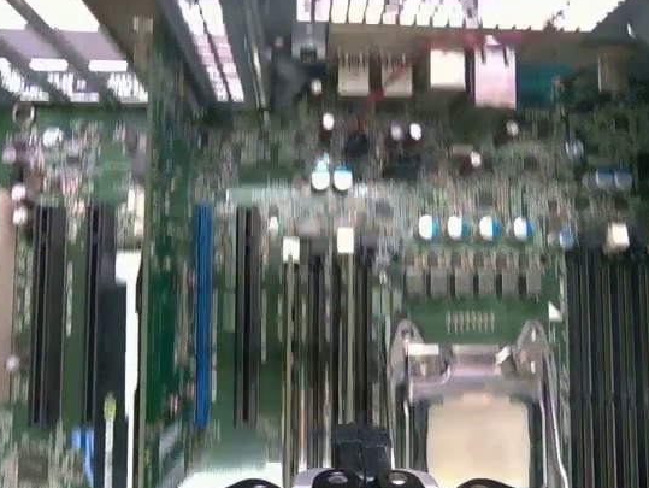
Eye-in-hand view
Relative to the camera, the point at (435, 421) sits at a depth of 19 centimeters.
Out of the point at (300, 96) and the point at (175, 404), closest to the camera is the point at (175, 404).
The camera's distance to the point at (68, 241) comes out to 20 centimeters.
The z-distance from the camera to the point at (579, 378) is 20 centimeters.
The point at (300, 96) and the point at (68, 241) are 12 centimeters apart.
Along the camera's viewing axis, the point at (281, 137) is 21 centimeters out.
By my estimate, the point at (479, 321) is 20 centimeters from the camera.
